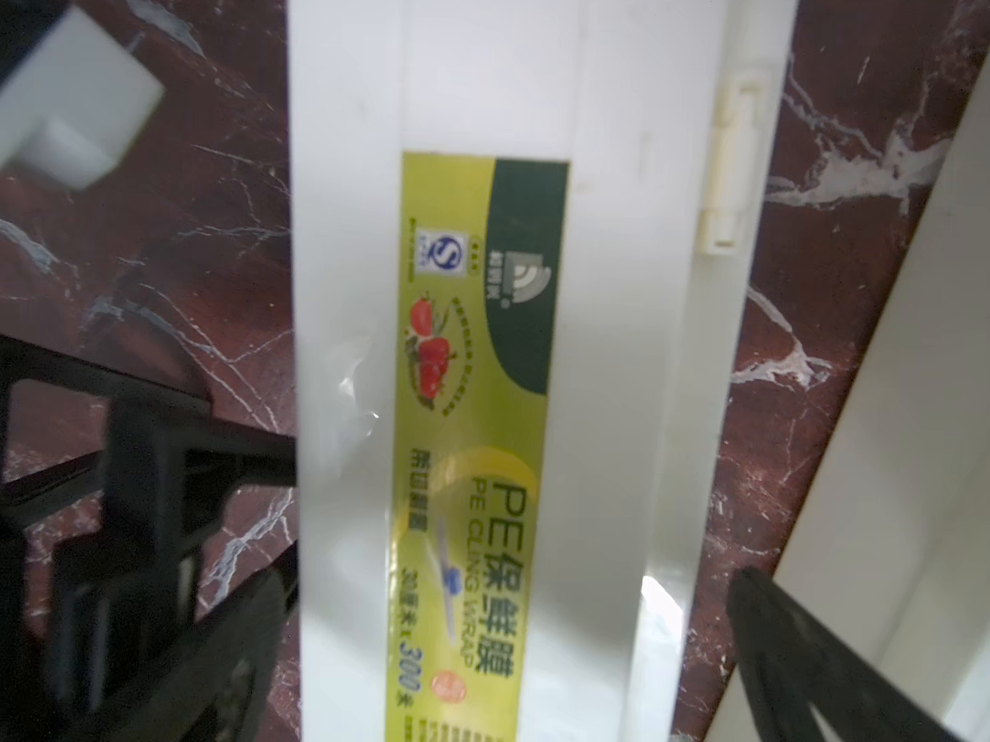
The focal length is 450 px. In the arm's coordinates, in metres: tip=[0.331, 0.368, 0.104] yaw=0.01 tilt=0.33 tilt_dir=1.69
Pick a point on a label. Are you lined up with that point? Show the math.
Label: at (480, 207)
Going straight down, the gripper lands at: (506, 591)
Offset right in the image ≈ -0.004 m
Offset up in the image ≈ 0.072 m
Image right, in the arm's axes = (cos(yaw), sin(yaw)) = (cos(0.01), sin(0.01)) = (1.000, 0.010)
Image up, in the arm's axes = (-sin(yaw), cos(yaw)) = (-0.010, 1.000)
Move = offset right · image right + offset up · image up = -0.004 · (1.000, 0.010) + 0.072 · (-0.010, 1.000) = (-0.005, 0.072) m
Target = tip + move = (0.331, 0.368) + (-0.005, 0.072) = (0.326, 0.440) m
Length of the move = √((-0.005)² + 0.072²) = 0.072 m
Lined up (within 0.02 m)? 0.072 ≥ 0.02, so no
